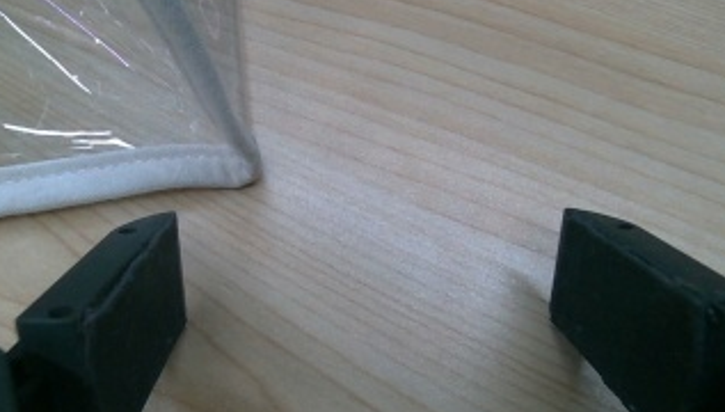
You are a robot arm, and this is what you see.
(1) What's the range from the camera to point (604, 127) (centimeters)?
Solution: 13.2 cm
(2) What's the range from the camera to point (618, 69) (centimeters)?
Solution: 14.2 cm
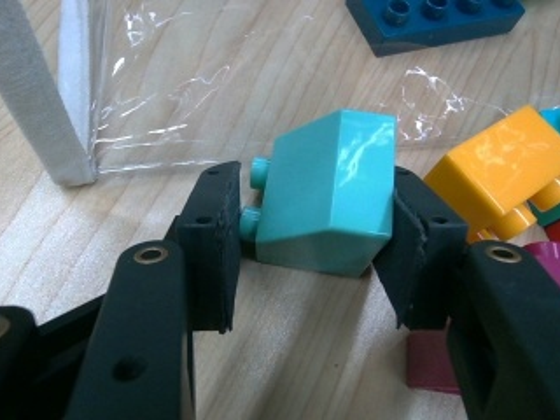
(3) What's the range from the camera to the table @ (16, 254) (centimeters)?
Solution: 10.2 cm
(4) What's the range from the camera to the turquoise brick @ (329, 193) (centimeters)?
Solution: 8.2 cm
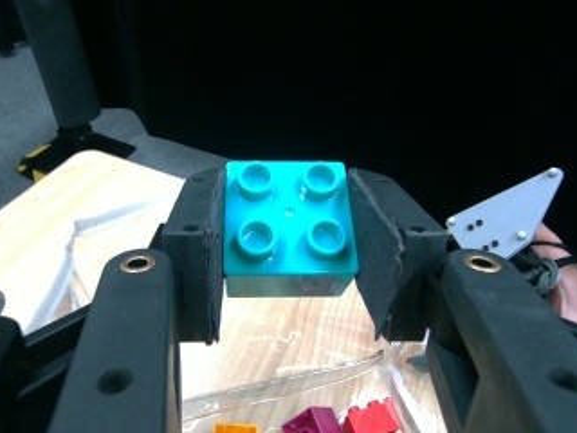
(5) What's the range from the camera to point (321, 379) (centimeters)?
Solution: 33.4 cm
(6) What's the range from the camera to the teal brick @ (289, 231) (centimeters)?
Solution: 11.2 cm
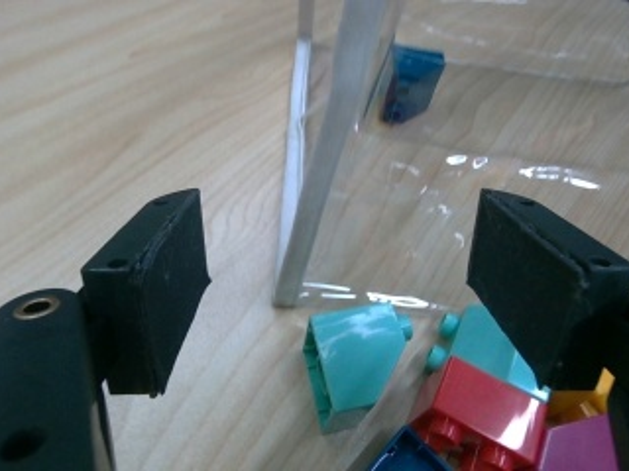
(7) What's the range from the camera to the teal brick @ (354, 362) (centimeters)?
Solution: 13.1 cm
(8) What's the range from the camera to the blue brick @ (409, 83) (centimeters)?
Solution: 22.9 cm
